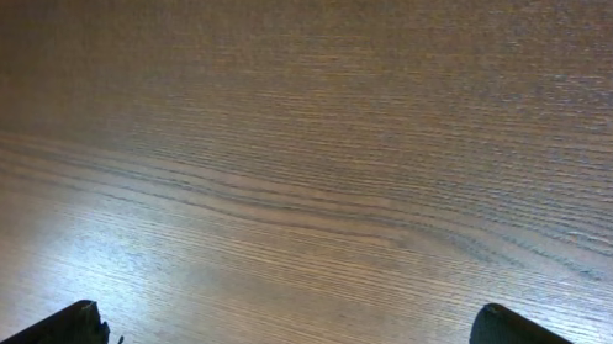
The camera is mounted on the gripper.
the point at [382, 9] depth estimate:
215 mm.
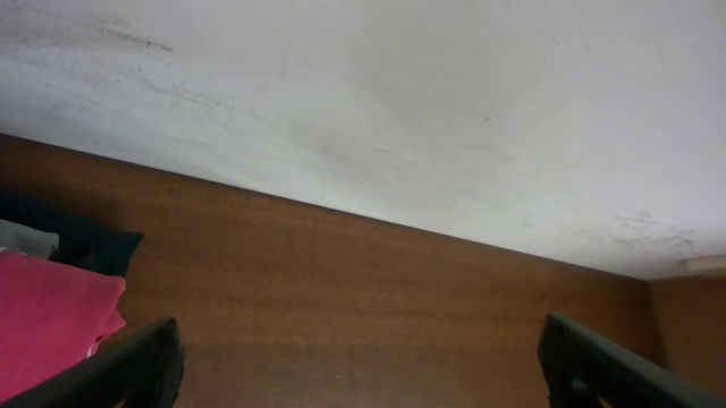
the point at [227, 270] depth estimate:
351 mm.
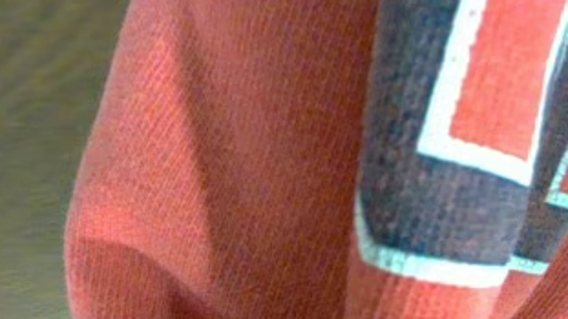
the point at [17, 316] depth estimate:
204 mm.
